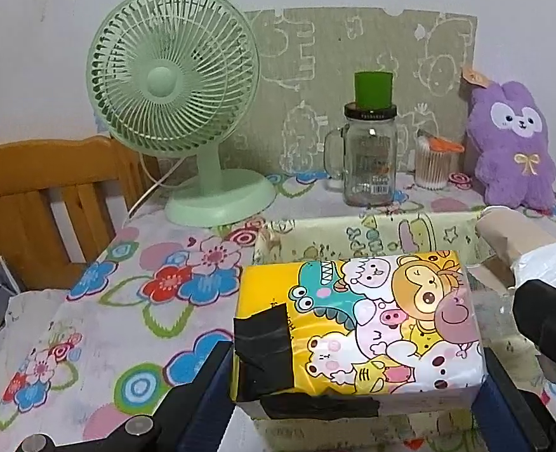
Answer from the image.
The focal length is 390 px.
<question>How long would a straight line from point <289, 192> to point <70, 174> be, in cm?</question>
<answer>About 45.0 centimeters.</answer>
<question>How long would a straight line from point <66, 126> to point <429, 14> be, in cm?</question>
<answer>About 69.0 centimeters.</answer>
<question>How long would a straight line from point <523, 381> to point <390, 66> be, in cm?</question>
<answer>About 52.4 centimeters.</answer>
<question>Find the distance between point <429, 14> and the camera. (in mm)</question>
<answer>Looks like 523 millimeters.</answer>
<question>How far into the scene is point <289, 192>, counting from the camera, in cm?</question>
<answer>The camera is 61.3 centimeters from point <289, 192>.</answer>
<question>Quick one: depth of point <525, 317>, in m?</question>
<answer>The camera is 0.100 meters from point <525, 317>.</answer>
